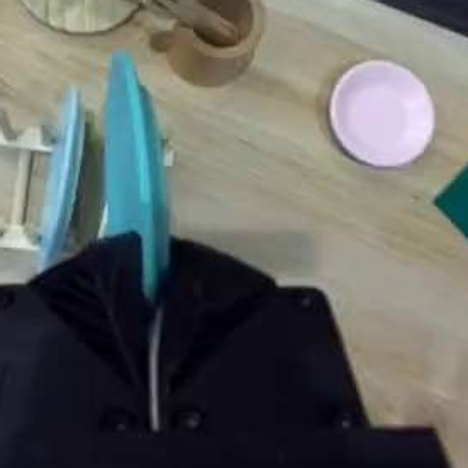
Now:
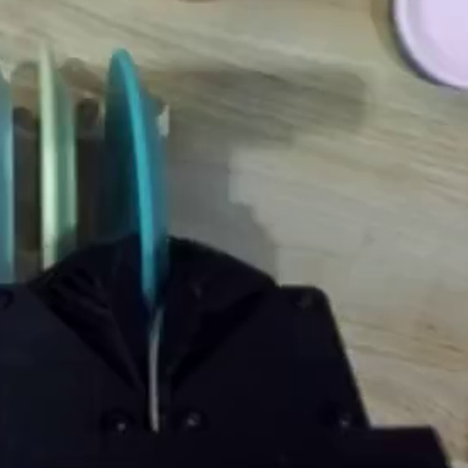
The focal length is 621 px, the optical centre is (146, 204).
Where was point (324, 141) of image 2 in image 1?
[277, 189]
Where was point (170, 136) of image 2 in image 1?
[173, 168]
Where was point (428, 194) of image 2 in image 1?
[346, 235]
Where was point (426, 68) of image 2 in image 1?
[349, 149]
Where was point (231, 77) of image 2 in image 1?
[219, 138]
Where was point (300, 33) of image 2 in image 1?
[268, 117]
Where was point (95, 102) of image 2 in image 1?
hidden
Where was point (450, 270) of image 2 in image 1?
[358, 291]
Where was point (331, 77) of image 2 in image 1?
[286, 148]
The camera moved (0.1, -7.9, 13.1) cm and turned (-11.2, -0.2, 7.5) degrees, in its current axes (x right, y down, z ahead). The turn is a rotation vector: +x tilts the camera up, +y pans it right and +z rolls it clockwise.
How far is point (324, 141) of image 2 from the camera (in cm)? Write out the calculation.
In image 1: (277, 189)
Lens distortion: small
With the camera's turn undone = (277, 189) rotated by (11.2, 0.2, -7.5) degrees = (272, 48)
Parallax in y = 48 − 141 = -93 px
Pixels from centre = 48 − 204 = -156 px
Depth = (focal length × move down − pixels from centre × move ahead) / parallax = (621 × (-7.9) − (-156) × 13.1) / (-93) = (-4905.9 − (-2043.6)) / (-93) = -2862.3 / (-93) = 30.8 cm
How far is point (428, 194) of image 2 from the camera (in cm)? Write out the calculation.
In image 1: (346, 235)
Lens distortion: small
With the camera's turn undone = (346, 235) rotated by (11.2, 0.2, -7.5) degrees = (345, 86)
Parallax in y = 86 − 194 = -108 px
Pixels from centre = 86 − 204 = -118 px
Depth = (focal length × move down − pixels from centre × move ahead) / parallax = (621 × (-7.9) − (-118) × 13.1) / (-108) = (-4905.9 − (-1545.8)) / (-108) = -3360.1 / (-108) = 31.1 cm
